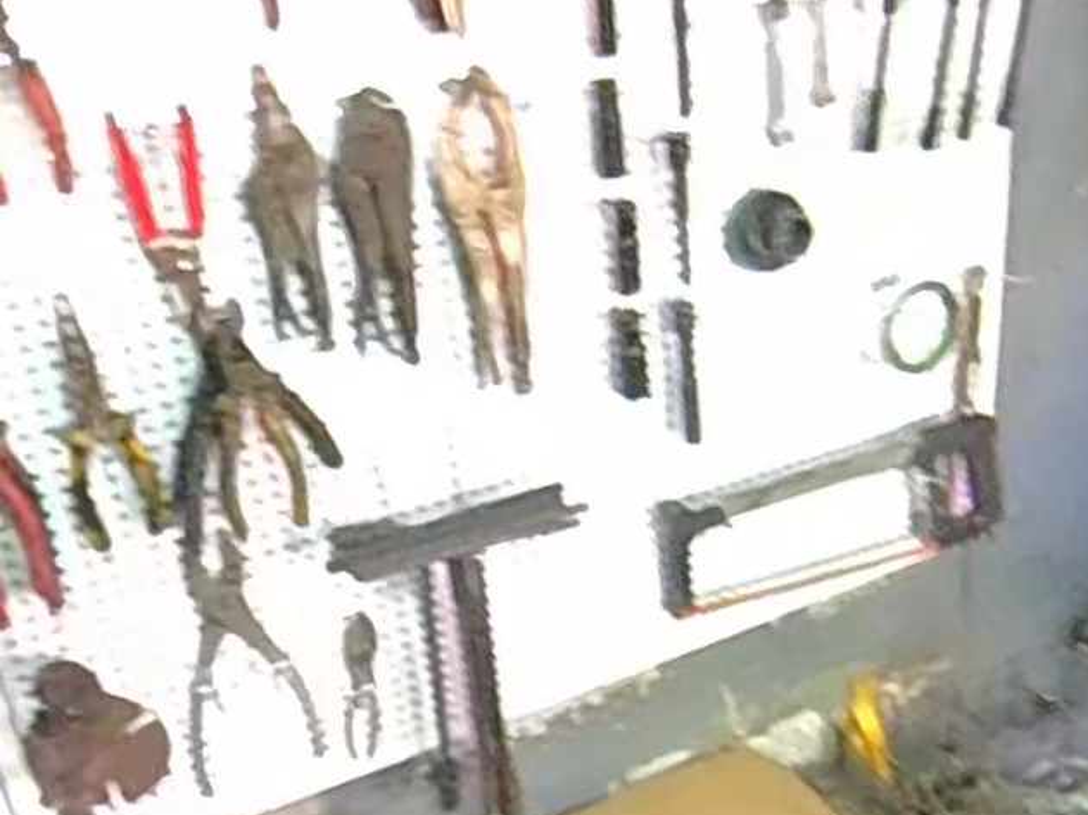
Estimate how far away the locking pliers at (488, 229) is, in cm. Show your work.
Edge pixels: (473, 65), (521, 394)
Actual size across the view ≈ 25.8 cm
Size in the image = √((521 − 473)² + (394 − 65)²) = 332 px
Focal length ≈ 1290 px
Depth = focal length × actual size ÷ size in the image = 1290 × 25.8 ÷ 332 = 100.2 cm
